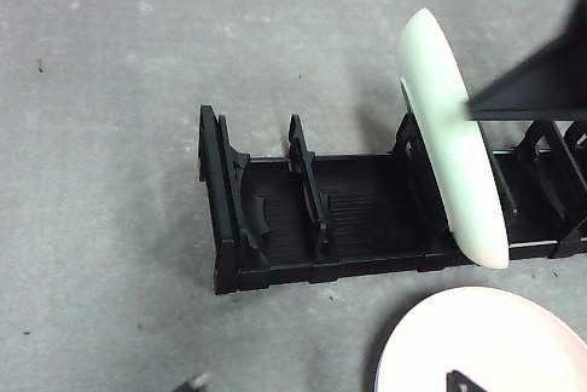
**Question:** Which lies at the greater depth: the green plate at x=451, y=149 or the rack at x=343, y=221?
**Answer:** The rack.

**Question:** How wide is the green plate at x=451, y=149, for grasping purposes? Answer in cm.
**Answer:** Approx. 3.8 cm.

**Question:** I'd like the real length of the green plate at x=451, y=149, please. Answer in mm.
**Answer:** Approx. 175 mm.

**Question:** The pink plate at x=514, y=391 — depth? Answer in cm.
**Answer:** Approx. 43.5 cm.

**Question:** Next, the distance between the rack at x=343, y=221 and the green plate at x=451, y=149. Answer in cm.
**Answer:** Approx. 15.5 cm.

